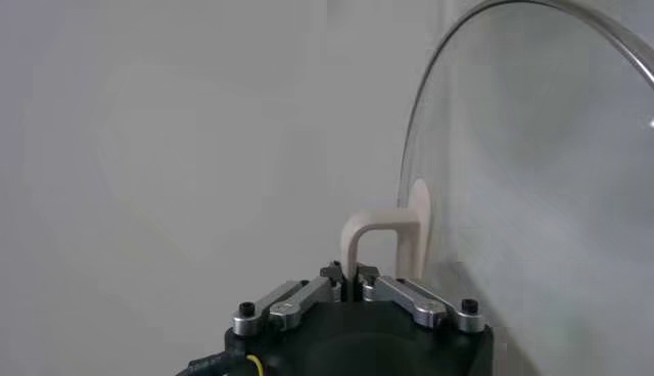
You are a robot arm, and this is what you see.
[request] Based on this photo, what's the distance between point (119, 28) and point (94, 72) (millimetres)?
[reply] Close to 79 mm.
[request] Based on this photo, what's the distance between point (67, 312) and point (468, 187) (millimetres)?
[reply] Close to 686 mm.
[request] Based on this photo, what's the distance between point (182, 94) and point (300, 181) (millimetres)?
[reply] Close to 234 mm.
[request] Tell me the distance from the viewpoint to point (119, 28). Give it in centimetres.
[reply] About 52.4 cm.
